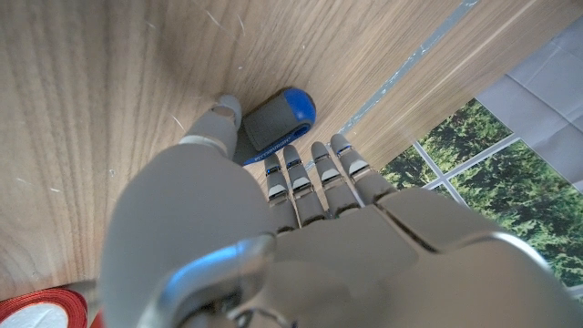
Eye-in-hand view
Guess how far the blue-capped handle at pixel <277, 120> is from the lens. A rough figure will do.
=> Around 6 inches.
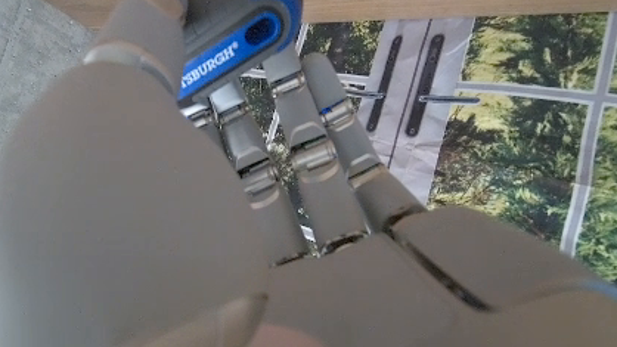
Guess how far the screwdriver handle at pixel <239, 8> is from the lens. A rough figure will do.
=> Around 4 inches.
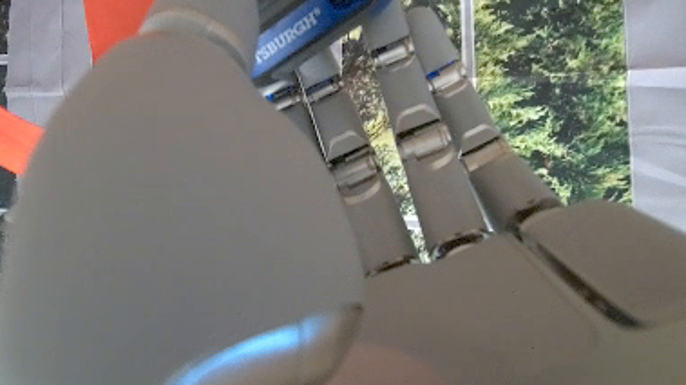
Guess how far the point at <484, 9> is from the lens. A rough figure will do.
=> Around 14 inches.
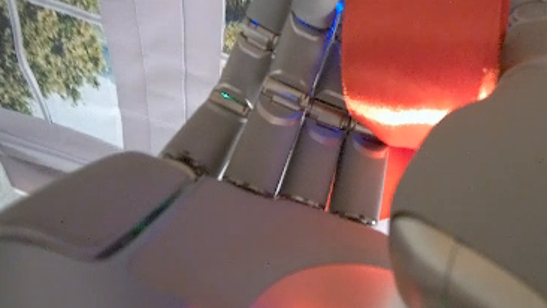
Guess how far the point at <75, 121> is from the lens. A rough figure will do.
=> Around 23 inches.
